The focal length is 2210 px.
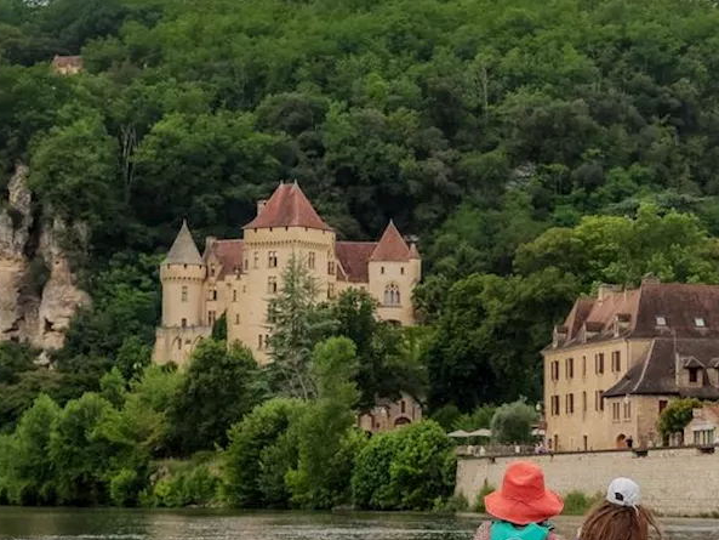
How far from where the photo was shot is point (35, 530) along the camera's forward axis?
7276cm

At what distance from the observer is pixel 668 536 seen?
192ft

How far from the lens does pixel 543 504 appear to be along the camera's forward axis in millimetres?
19495

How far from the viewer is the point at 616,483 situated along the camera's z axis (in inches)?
820

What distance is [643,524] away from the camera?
2166cm

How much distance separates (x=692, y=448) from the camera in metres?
77.8

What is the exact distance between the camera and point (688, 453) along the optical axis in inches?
3072

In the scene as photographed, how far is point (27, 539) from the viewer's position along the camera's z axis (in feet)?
208
